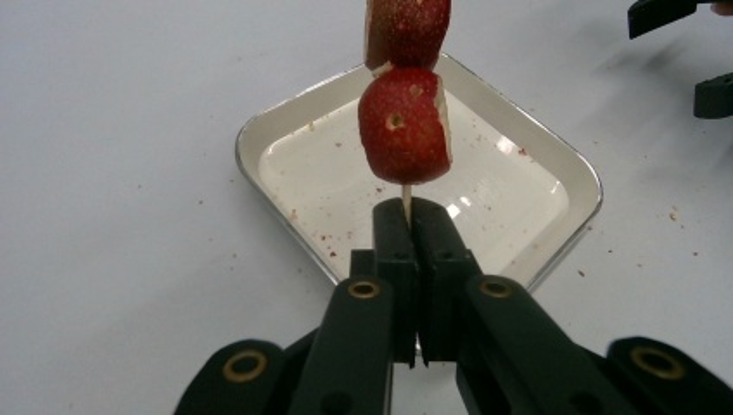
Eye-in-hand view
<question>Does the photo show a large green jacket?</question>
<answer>No</answer>
<question>Please tell me the depth of the white square tray at (286, 121) as seen from the camera. Use cm.</question>
<answer>That's 20.6 cm.</answer>
